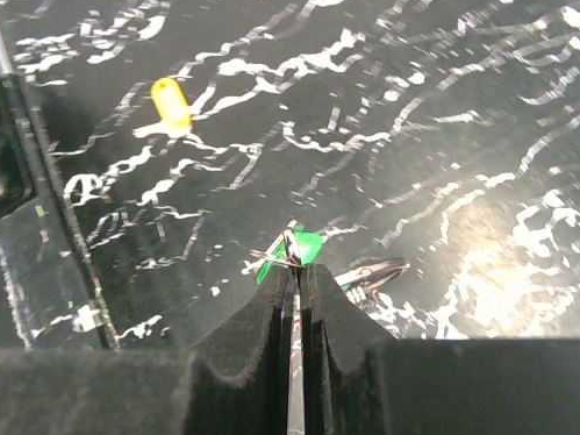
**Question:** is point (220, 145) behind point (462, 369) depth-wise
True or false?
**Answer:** True

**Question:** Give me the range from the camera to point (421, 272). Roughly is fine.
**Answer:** It's roughly 311 millimeters from the lens.

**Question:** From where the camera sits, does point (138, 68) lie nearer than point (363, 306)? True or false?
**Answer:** False

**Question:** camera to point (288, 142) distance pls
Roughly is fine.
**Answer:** Around 348 millimeters.

